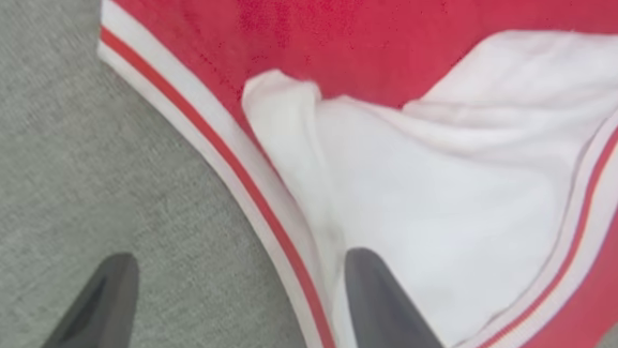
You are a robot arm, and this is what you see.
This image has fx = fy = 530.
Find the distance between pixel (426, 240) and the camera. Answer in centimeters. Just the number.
16.2

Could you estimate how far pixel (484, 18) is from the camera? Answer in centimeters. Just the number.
18.0

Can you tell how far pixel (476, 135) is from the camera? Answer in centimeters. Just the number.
16.7

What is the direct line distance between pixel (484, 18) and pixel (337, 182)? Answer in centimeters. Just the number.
7.6

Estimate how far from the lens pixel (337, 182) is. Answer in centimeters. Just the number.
15.4

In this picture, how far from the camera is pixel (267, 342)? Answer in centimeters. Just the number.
16.5

